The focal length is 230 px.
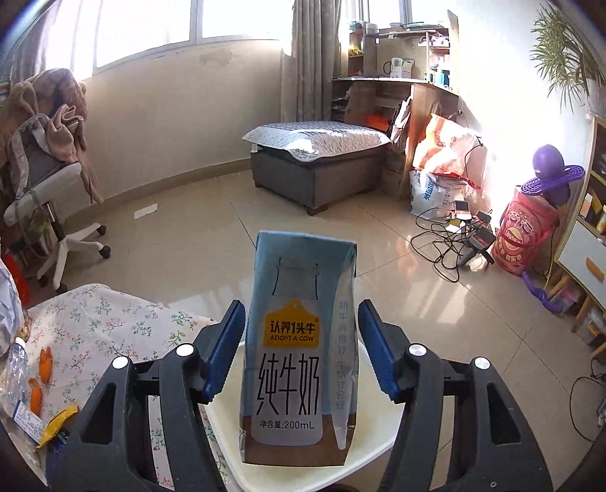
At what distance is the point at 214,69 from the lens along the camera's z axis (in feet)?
3.89

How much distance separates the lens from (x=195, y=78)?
3.825ft

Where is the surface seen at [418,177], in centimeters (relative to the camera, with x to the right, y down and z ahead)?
(60.2, -36.6, 108.1)

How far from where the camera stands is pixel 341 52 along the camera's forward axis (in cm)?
141.8

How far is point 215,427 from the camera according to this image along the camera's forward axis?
0.19 meters

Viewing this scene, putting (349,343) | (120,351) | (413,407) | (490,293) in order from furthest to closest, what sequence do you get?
(490,293), (120,351), (349,343), (413,407)

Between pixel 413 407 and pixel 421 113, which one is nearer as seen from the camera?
pixel 413 407

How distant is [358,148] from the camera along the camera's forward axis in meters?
1.02

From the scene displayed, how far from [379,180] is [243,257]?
3.063 feet

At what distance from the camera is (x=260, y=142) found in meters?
1.16

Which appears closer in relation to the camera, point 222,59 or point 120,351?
point 120,351

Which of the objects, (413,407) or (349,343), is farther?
(349,343)

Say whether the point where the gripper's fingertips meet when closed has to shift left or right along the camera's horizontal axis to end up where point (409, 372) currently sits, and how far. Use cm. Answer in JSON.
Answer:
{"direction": "right", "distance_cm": 3.5}

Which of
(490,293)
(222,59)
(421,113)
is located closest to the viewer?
(490,293)

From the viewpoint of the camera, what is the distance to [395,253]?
867 mm

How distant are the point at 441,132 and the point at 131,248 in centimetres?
161.7

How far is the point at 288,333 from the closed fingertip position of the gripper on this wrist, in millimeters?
36

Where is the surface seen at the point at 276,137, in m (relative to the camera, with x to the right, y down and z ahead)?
(-0.127, -0.525, 1.028)

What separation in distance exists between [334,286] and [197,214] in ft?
3.96

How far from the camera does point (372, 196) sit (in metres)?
1.29

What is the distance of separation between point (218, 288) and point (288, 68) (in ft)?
4.58

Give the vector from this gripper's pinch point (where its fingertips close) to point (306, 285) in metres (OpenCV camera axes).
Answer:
(0.000, -0.020, -0.027)

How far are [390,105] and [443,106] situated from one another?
0.45 meters

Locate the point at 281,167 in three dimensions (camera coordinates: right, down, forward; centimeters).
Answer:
(-10.6, -39.2, 110.6)

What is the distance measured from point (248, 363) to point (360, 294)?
661mm

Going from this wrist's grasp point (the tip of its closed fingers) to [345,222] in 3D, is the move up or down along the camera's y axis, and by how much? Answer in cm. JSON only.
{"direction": "up", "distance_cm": 15.0}

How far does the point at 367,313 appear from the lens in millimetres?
101
